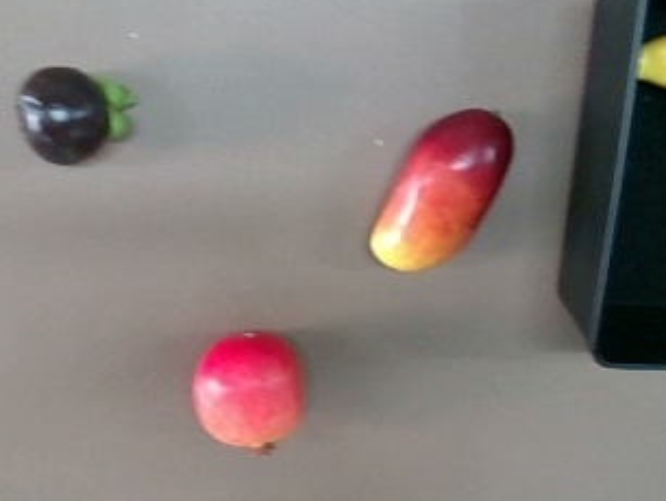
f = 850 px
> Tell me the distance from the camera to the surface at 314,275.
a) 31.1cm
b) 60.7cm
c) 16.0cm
b)
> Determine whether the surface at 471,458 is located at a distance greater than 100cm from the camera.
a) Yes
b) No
b)
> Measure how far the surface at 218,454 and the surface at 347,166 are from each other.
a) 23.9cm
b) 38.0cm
a)
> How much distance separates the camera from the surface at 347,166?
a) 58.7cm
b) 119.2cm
a)
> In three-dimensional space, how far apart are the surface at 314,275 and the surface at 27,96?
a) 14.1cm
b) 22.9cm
b)
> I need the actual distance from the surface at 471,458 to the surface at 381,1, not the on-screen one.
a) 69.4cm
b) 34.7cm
b)
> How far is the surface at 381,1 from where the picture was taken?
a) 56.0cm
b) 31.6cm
a)
